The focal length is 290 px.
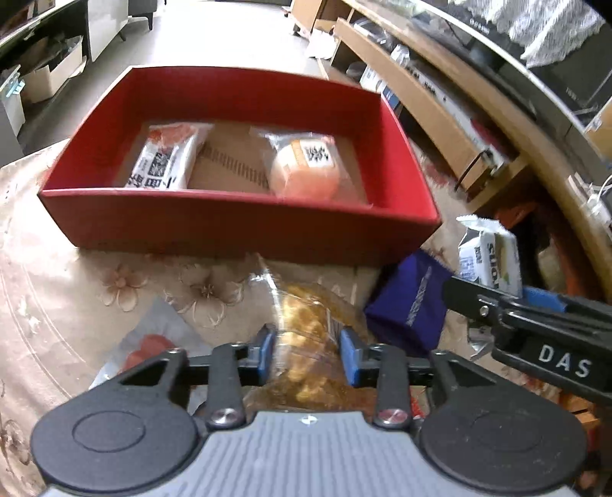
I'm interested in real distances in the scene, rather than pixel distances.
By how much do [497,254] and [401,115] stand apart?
582 mm

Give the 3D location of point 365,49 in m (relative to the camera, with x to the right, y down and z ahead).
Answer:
(0.132, -0.510, 0.520)

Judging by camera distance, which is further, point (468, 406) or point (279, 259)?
point (279, 259)

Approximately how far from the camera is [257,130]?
26.7 centimetres

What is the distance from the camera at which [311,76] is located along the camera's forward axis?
234 millimetres

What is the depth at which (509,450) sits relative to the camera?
0.129 feet

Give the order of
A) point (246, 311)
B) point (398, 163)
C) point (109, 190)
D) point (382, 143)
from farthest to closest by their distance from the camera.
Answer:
point (382, 143)
point (398, 163)
point (246, 311)
point (109, 190)

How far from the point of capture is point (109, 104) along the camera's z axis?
170 mm

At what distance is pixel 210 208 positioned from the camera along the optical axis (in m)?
0.145

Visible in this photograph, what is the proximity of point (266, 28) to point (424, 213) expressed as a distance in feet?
5.368

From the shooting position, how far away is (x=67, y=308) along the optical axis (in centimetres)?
14.7

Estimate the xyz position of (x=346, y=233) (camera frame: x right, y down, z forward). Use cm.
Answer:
(2.4, -2.0, 17.9)

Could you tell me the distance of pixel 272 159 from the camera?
212 millimetres

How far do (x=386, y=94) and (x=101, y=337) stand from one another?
0.736 metres

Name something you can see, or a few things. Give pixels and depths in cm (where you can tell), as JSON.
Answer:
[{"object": "wooden TV shelf", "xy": [439, 99], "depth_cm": 40.5}, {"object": "clear snack bag", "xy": [306, 332]}, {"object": "red box", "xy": [237, 233], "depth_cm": 17.0}]

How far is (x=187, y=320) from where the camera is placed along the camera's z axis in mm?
174

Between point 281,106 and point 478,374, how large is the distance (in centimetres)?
28.0

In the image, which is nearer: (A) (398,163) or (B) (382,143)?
(A) (398,163)
